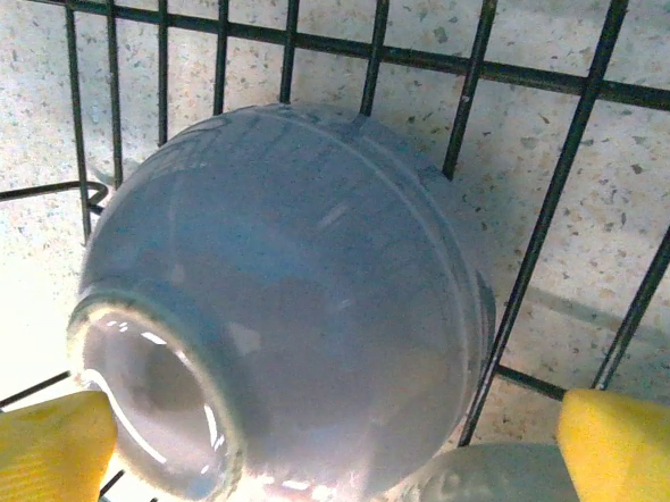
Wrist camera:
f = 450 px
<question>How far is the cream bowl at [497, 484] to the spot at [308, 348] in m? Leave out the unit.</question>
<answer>0.070</answer>
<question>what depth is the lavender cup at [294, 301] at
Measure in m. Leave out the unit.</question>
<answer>0.083</answer>
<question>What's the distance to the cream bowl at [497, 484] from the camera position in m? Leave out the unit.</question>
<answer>0.114</answer>
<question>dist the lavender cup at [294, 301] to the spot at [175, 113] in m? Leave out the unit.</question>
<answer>0.136</answer>
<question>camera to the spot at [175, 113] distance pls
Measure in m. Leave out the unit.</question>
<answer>0.185</answer>
